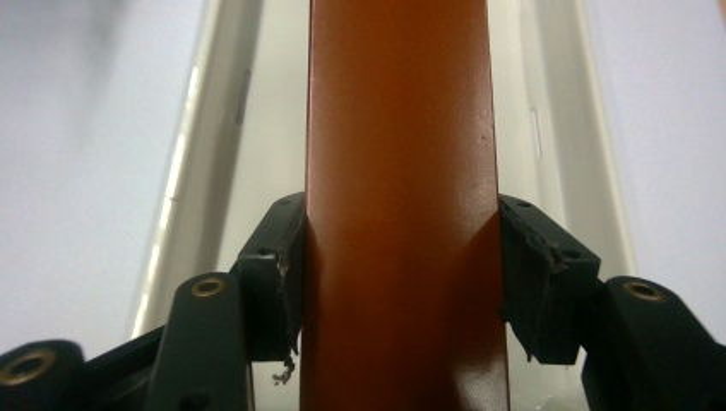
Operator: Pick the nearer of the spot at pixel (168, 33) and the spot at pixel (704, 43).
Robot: The spot at pixel (168, 33).
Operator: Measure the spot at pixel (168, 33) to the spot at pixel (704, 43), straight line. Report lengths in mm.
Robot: Approx. 375 mm.
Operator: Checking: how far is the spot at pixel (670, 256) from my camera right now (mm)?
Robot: Approx. 219 mm.
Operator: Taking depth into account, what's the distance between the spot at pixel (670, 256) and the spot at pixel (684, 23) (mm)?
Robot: Approx. 192 mm.
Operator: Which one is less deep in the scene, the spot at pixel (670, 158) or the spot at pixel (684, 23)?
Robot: The spot at pixel (670, 158).
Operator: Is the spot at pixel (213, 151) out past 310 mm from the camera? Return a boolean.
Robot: False
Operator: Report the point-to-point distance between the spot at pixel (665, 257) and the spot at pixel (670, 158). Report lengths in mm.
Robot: Approx. 70 mm.
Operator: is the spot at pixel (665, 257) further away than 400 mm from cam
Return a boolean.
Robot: False
